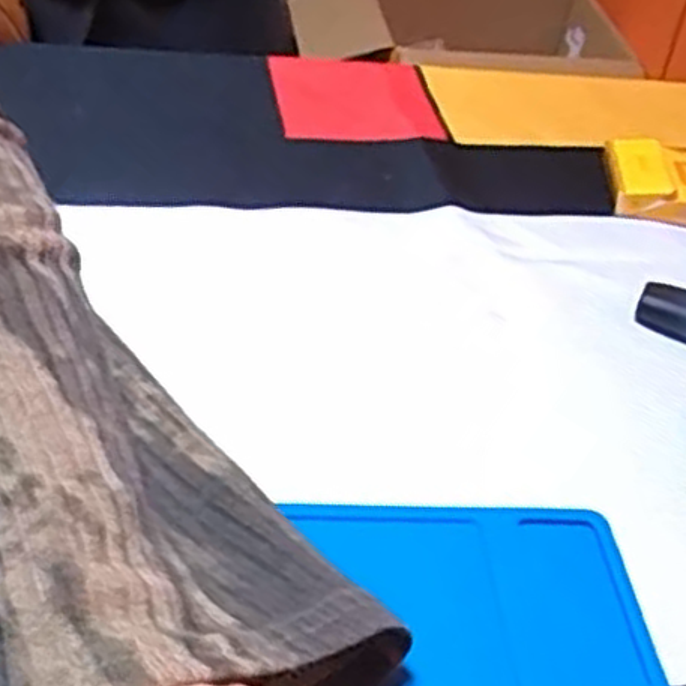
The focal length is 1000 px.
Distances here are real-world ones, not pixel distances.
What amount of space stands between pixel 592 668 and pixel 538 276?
0.19 m

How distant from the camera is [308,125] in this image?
1.694ft

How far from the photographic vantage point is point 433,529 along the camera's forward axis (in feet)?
1.02

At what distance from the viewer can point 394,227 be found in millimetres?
449

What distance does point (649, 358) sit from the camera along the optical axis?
39.9cm

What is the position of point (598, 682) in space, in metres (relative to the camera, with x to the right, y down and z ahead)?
(0.070, 0.093, 0.275)

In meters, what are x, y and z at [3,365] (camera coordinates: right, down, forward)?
(-0.093, 0.006, 0.270)

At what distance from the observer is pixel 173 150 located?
481 mm

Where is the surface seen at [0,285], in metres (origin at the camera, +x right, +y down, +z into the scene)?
(-0.101, -0.017, 0.291)

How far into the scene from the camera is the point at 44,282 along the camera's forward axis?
300 millimetres

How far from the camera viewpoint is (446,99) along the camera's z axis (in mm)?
562

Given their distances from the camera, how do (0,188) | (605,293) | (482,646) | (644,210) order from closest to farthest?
1. (482,646)
2. (0,188)
3. (605,293)
4. (644,210)

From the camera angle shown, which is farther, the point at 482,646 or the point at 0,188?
the point at 0,188

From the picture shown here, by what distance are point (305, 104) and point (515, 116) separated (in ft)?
0.38

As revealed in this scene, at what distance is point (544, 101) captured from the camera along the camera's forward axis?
569mm

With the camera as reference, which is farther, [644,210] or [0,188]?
[644,210]

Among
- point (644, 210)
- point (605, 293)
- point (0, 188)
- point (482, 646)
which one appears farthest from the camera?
point (644, 210)

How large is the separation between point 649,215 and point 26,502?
34.4cm

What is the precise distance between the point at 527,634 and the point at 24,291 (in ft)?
0.58

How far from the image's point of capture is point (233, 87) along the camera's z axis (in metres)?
0.54

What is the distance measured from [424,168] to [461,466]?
6.32 inches

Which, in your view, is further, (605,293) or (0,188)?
(605,293)

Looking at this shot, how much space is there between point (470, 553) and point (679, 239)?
23.4cm
